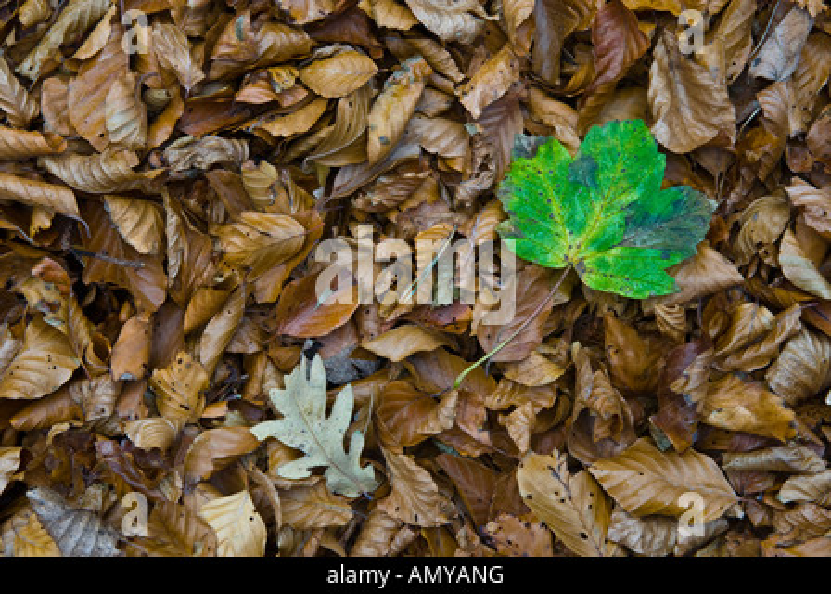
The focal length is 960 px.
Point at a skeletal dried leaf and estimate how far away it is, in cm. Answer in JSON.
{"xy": [318, 431], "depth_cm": 52.4}
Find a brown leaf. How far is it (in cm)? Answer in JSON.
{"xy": [663, 481], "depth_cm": 51.0}
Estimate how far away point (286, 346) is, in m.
0.54
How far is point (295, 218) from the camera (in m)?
0.53
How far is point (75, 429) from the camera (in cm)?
53.6
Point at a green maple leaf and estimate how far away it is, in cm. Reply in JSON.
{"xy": [603, 210], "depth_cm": 52.0}
